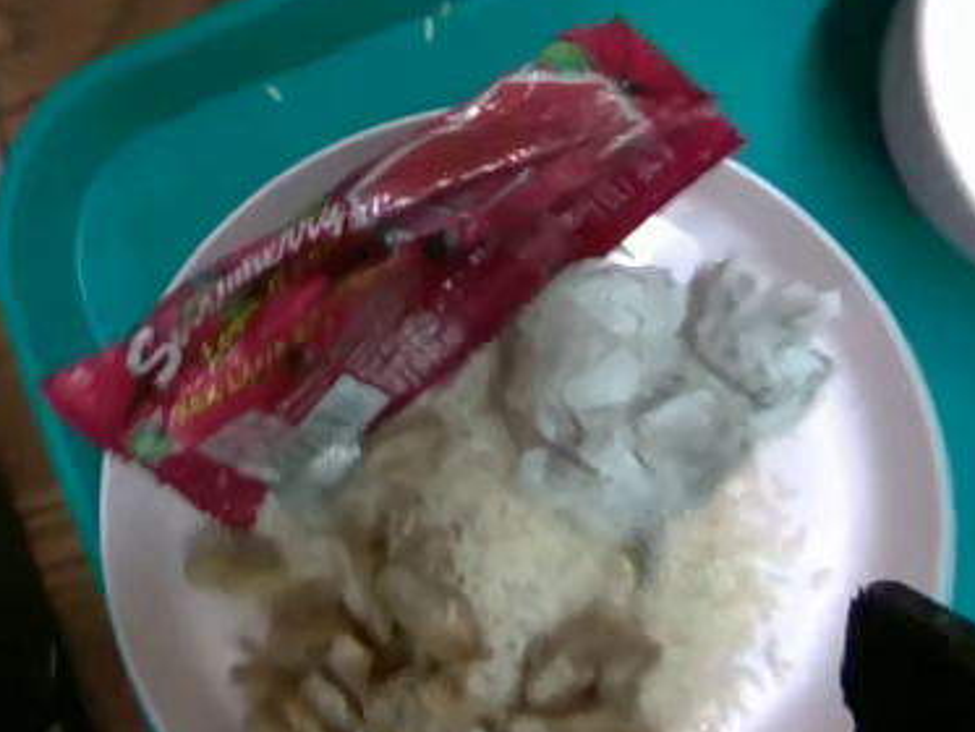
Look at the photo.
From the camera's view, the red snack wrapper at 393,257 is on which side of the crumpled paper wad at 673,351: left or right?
Left
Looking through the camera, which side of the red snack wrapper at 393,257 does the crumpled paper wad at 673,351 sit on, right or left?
Right
